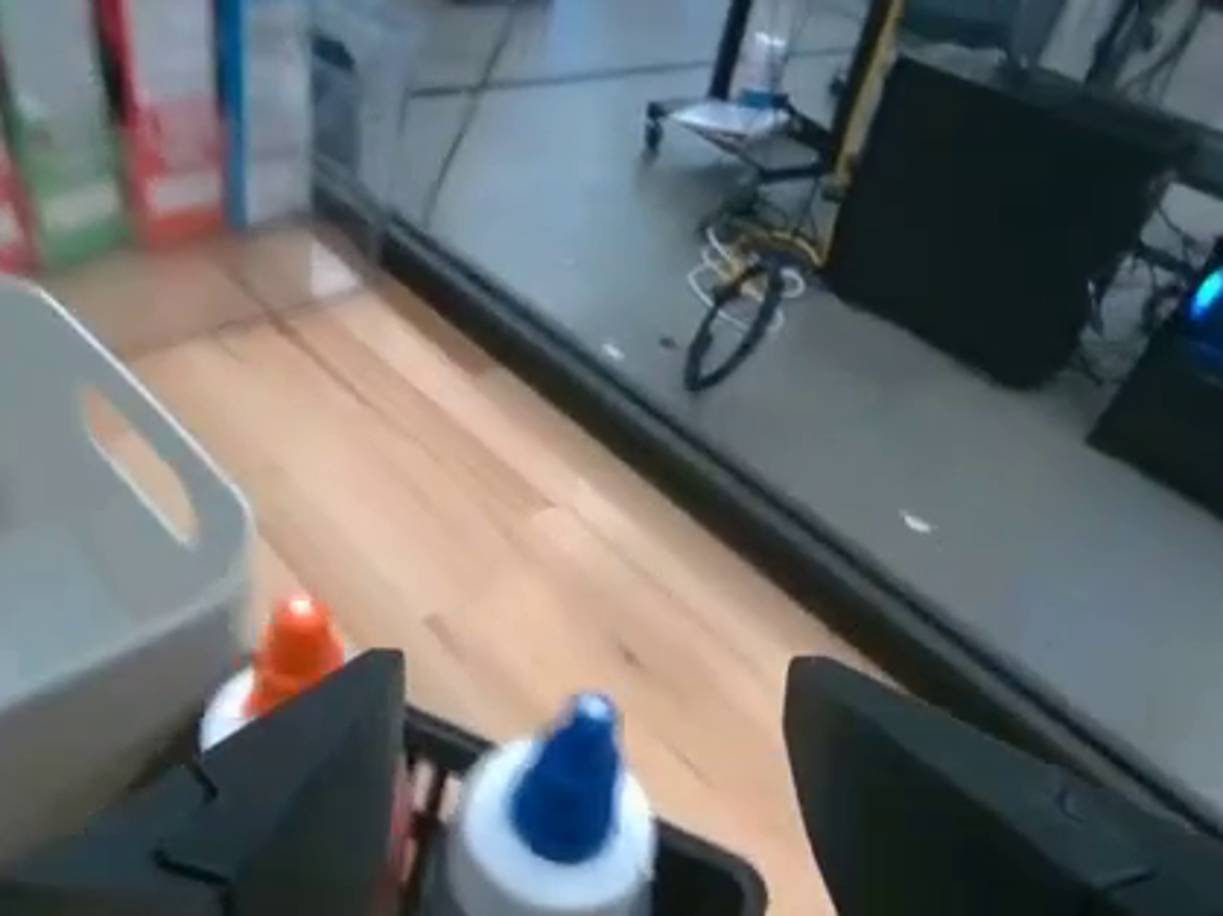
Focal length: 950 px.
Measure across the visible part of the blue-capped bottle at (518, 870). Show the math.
Actual size ≈ 3.1 cm
Edges: (433, 861), (647, 884)
Size in the image = √((647 − 433)² + (884 − 861)²) = 215 px
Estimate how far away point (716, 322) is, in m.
2.100
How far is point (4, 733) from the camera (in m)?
0.155
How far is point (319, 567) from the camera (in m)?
0.293
